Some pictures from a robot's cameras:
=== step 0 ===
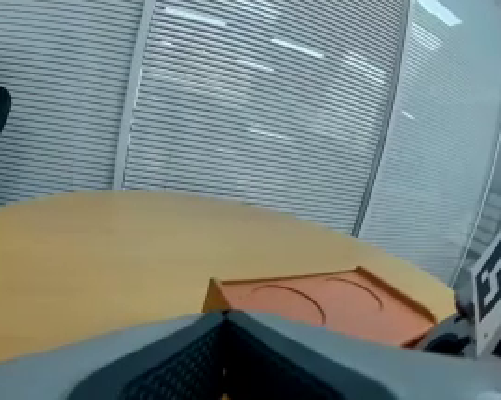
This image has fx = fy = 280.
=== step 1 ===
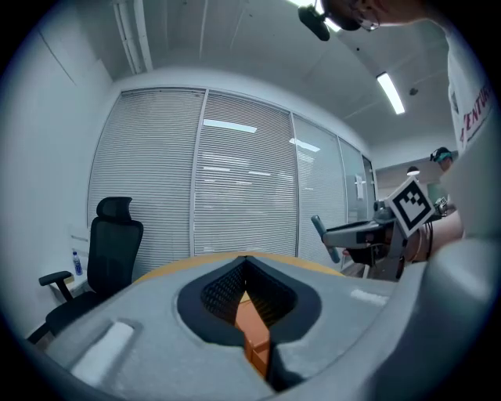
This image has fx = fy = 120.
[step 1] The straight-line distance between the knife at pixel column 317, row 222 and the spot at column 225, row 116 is 52.7 in.
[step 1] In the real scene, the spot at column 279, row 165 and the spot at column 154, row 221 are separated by 52.4 in, point to point.
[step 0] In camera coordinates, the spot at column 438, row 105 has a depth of 52.7 in.
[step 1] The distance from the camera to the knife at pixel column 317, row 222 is 8.3 in.
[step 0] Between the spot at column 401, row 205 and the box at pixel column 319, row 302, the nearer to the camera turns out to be the box at pixel column 319, row 302.
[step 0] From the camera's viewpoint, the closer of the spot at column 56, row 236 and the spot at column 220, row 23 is the spot at column 56, row 236.
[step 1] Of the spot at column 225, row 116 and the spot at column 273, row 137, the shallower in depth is the spot at column 225, row 116.
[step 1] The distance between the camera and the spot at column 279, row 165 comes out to 49.7 in.
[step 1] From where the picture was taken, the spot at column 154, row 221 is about 32.9 in away.
